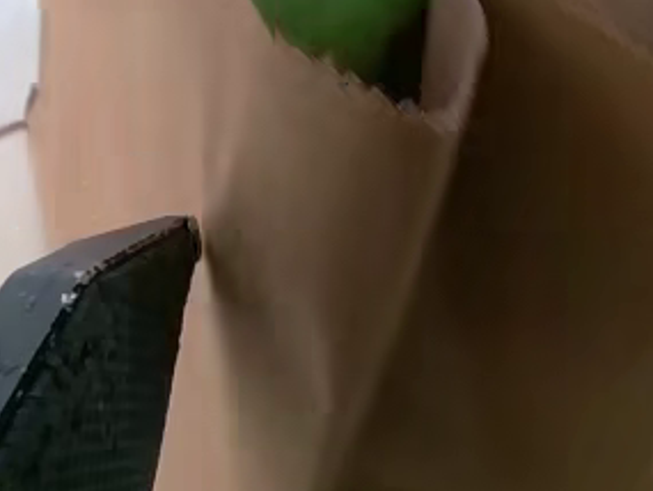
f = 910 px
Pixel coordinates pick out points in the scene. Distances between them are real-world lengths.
Distance, the spot at pixel column 74, row 462 to the spot at pixel column 321, row 164? Answer: About 31mm
Verify: the spot at pixel column 305, row 430 has smaller depth from the camera than the spot at pixel column 74, row 462. Write 1 for yes and 0 for no. Answer: 0
Quick one: depth of the spot at pixel column 170, row 310? Answer: About 91mm
